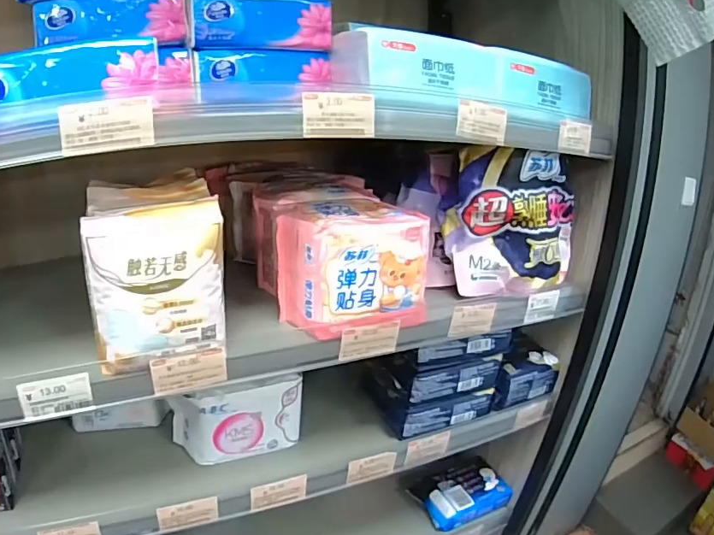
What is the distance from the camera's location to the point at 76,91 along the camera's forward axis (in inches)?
11.11

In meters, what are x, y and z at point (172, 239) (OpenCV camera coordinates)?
(-0.116, -0.020, 0.320)

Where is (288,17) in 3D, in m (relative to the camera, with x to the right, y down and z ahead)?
(-0.049, -0.235, 0.452)

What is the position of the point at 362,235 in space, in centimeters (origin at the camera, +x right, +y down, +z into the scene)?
(0.5, -2.4, 39.4)

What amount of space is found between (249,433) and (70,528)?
0.189m

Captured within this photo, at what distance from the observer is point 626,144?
51.3 cm

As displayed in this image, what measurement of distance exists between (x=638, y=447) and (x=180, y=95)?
7.833 ft

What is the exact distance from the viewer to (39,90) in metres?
0.275

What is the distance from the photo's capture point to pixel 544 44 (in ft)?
1.927

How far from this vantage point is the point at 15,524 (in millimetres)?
341

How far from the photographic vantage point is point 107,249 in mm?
303

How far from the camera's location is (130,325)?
0.326 m

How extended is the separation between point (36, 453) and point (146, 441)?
0.120m

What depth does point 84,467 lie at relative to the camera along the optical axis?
0.431 metres

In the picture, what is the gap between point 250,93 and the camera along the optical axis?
0.467 metres

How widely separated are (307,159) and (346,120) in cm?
36.3
